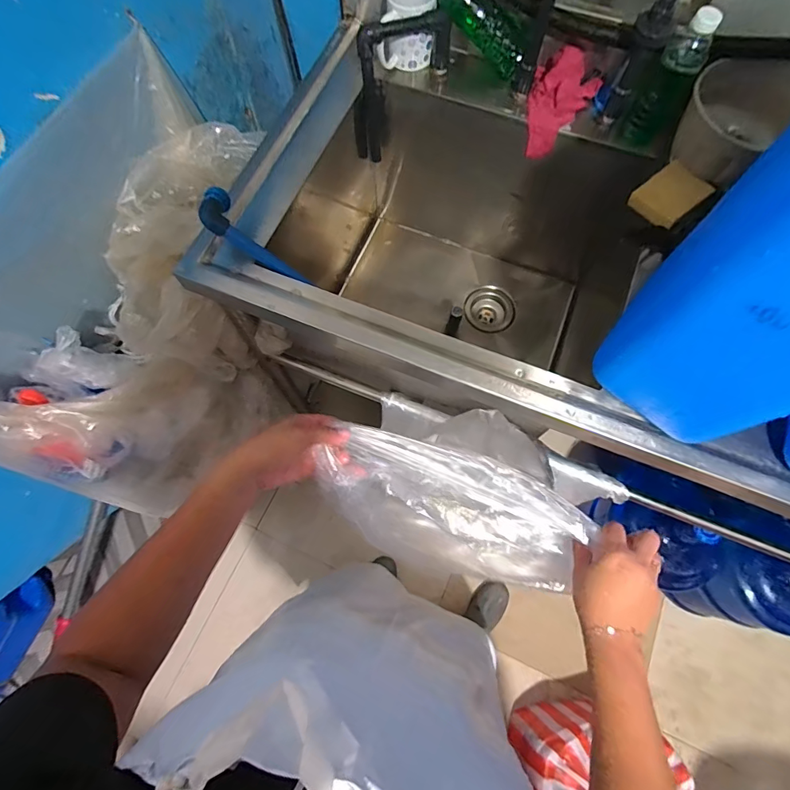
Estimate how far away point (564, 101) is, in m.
0.709
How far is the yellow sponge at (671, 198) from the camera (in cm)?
64.6
